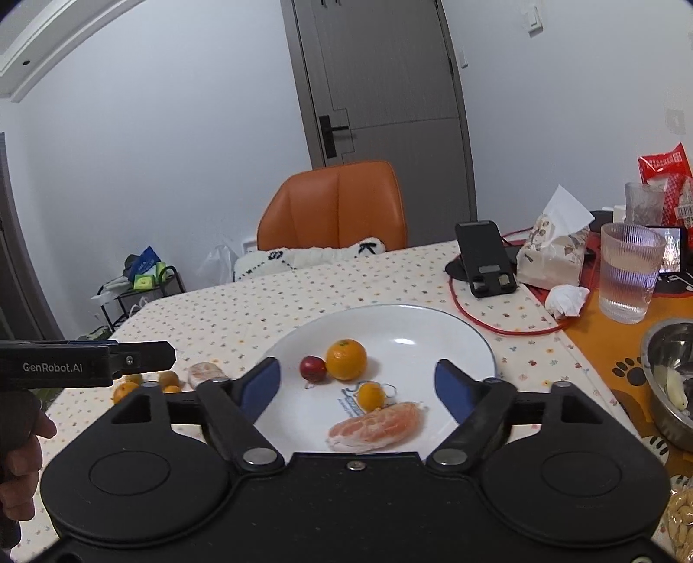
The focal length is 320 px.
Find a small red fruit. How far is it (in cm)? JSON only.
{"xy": [313, 368], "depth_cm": 29.4}
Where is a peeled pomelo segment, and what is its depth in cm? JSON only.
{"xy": [377, 427], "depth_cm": 21.4}
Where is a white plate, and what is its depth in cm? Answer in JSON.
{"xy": [412, 347], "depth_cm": 31.5}
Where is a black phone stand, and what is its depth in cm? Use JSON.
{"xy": [485, 256], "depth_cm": 42.0}
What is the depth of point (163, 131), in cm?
153.2
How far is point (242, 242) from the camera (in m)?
1.853
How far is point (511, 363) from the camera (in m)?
0.277
